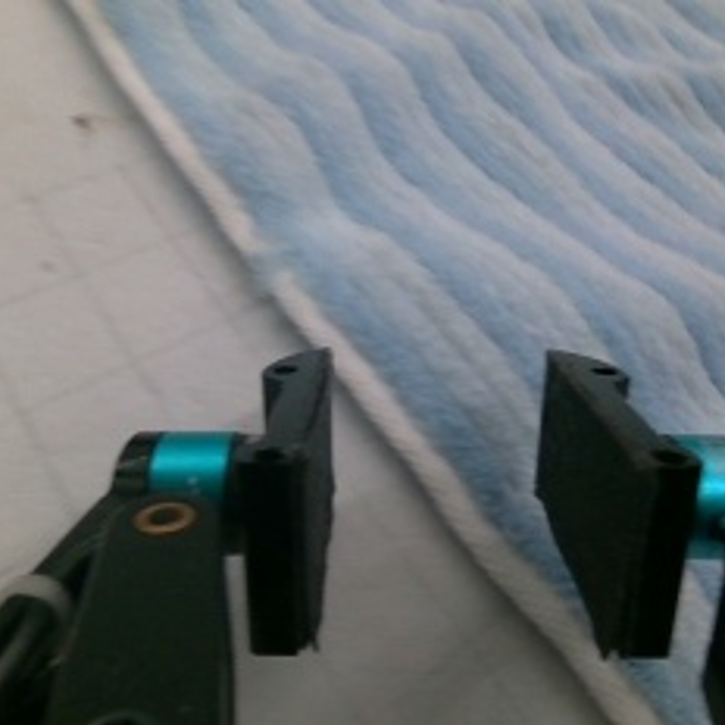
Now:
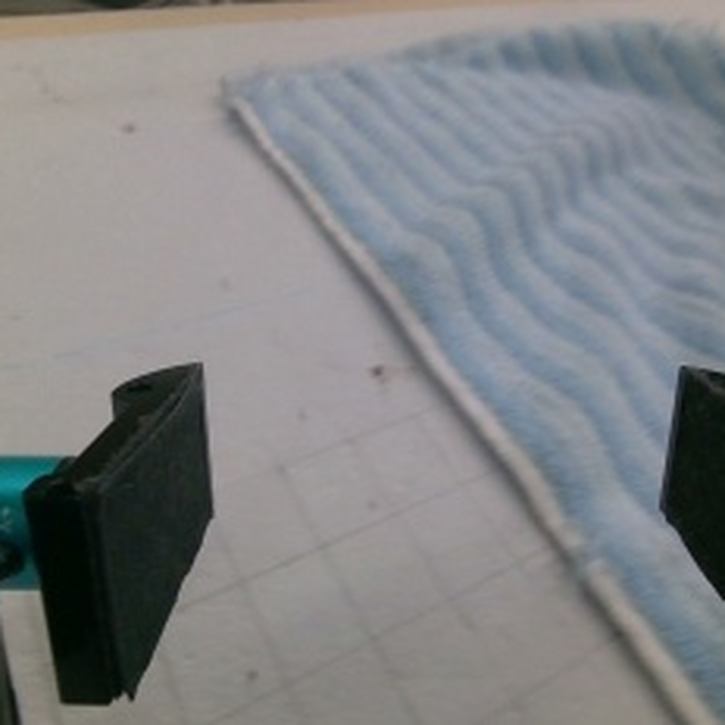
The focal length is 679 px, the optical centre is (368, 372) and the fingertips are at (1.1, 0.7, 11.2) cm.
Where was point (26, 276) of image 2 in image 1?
out of view
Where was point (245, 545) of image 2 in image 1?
out of view
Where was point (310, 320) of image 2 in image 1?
[2, 68]
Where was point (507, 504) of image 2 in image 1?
[216, 253]
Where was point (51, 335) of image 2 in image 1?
out of view
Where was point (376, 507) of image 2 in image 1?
[52, 269]
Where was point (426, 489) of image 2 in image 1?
[122, 245]
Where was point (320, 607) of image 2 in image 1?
out of view
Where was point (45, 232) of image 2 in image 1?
out of view
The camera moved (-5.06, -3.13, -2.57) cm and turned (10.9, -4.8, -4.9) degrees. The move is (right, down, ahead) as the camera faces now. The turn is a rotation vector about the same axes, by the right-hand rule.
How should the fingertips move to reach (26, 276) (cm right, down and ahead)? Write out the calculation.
Same point in image 1: out of view, so can't triangulate
Estimated depth ≈ 20.1 cm
Right of the camera = (x - centre x) * depth / focal length = (26 - 368) * 20.1 / 679 = -10.1 cm
Down from the camera = (y - centre y) * depth / focal length = (276 - 372) * 20.1 / 679 = -2.8 cm
Offset = (right, down, depth) - fingertips = (-10.1, -2.8, 20.1) - (1.1, 0.7, 11.2) = (-11.2, -3.5, 8.9) cm
Is that point where the fingertips would close? no
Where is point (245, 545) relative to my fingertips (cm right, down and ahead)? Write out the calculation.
Same point in image 1: out of view, so can't triangulate
Estimated depth ≈ 15.0 cm
Right of the camera = (x - centre x) * depth / focal length = (245 - 368) * 15.0 / 679 = -2.7 cm
Down from the camera = (y - centre y) * depth / focal length = (545 - 372) * 15.0 / 679 = 3.8 cm
Offset = (right, down, depth) - fingertips = (-2.7, 3.8, 15.0) - (1.1, 0.7, 11.2) = (-3.8, 3.1, 3.8) cm
Is that point where the fingertips would close? no
